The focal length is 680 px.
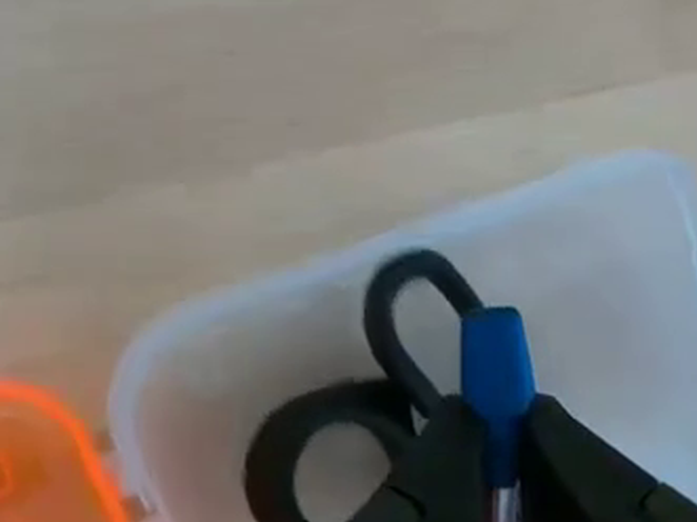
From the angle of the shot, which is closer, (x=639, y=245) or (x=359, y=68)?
(x=359, y=68)

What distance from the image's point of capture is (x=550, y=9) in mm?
165

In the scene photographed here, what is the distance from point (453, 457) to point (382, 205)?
0.08 m

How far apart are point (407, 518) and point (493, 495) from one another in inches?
1.13

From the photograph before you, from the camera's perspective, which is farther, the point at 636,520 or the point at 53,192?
the point at 53,192

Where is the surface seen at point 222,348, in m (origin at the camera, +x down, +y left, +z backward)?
(0.018, 0.026, -0.145)

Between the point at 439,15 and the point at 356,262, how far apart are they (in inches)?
2.34

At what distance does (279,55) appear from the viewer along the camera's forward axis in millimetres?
147

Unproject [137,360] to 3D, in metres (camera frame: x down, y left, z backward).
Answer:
(0.020, 0.042, -0.141)

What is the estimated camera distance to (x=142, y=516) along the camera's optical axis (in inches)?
5.52

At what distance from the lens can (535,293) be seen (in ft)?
0.54

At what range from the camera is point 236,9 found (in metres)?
0.14

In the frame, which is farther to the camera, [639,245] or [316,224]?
[639,245]

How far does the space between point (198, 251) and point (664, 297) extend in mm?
121

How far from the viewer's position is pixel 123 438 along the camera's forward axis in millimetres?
140

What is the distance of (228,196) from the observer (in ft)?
0.48

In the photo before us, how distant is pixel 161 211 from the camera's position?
0.465 feet
